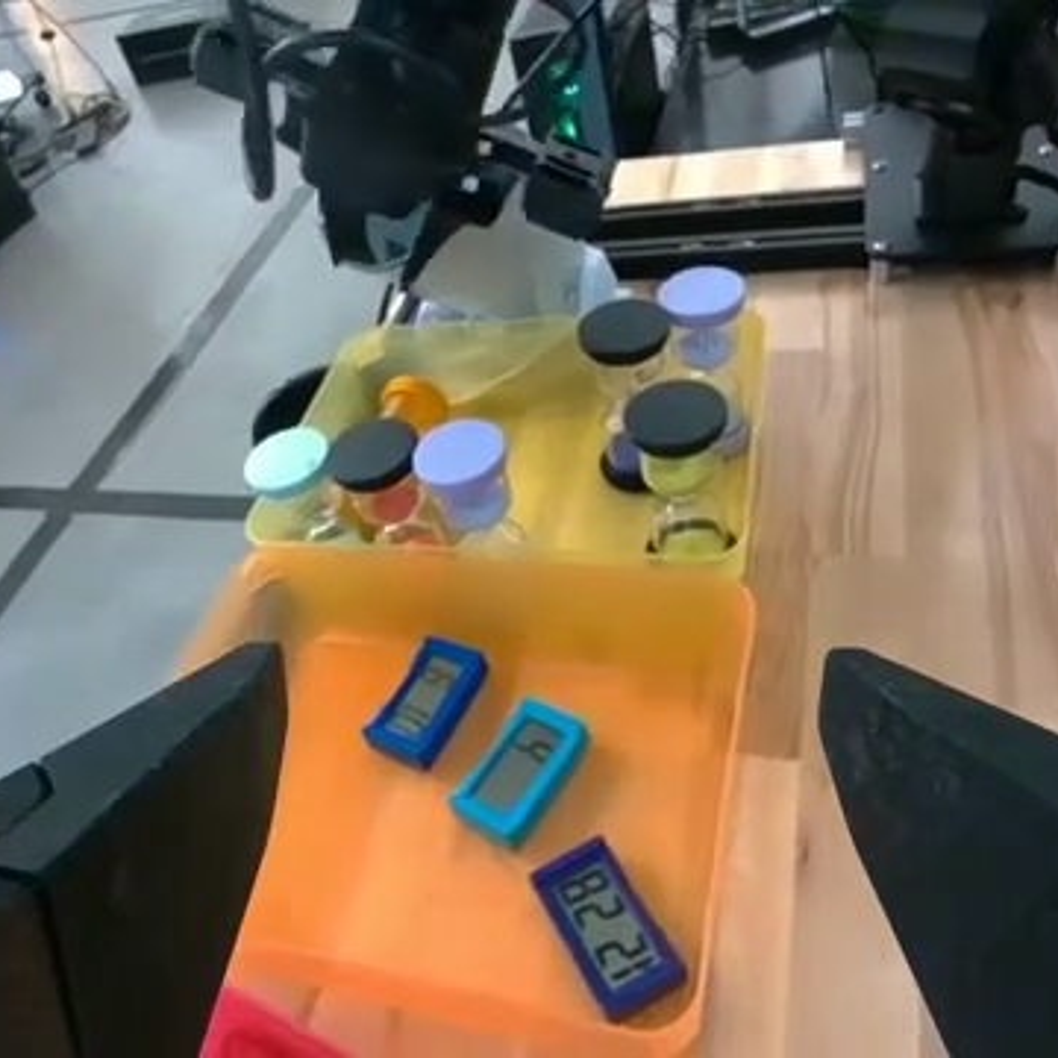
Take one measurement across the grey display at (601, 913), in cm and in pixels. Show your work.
Physical size ≈ 4.3 cm
Endpoints: (580, 874), (637, 978)
Size in the image = √((637 - 580)² + (978 - 874)²) = 119 px
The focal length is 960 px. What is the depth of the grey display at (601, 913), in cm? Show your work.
Distance from the camera = focal length × physical size / size in the image = 960 × 4.3 / 119 = 34.7 cm
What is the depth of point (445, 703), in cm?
45.1
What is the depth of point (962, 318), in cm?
57.9
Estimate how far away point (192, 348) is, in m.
2.514
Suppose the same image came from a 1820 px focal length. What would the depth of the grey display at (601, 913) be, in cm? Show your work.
Distance from the camera = focal length × physical size / size in the image = 1820 × 4.3 / 119 = 65.8 cm
